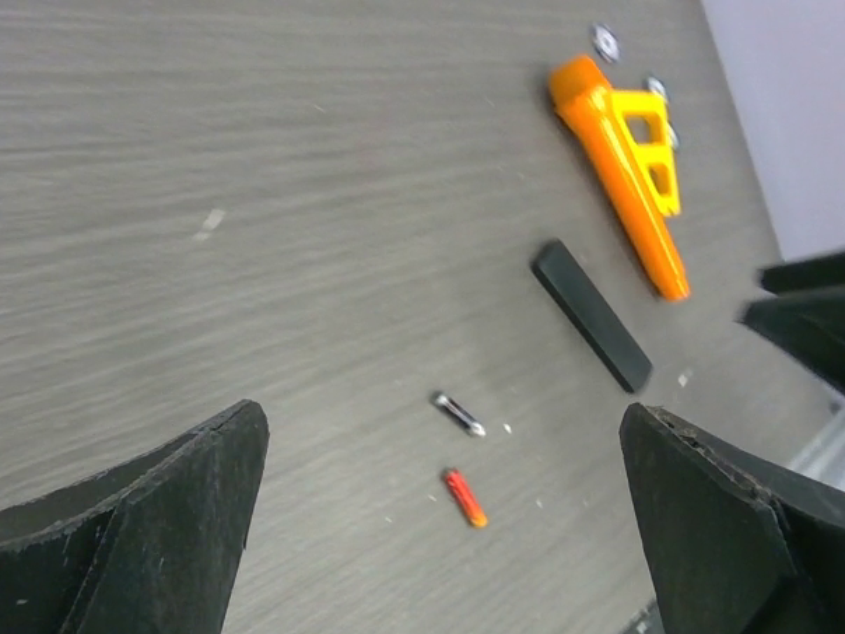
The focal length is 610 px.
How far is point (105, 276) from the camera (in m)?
0.303
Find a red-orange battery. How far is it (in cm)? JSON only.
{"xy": [453, 479], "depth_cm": 40.0}
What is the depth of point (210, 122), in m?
0.349
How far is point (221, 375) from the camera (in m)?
0.329
